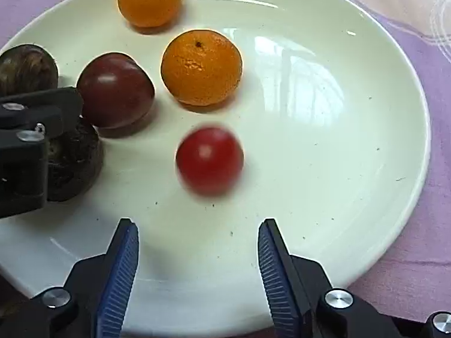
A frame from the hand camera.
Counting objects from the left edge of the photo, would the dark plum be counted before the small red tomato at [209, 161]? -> yes
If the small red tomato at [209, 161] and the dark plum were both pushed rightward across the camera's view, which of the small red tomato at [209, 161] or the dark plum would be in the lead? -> the small red tomato
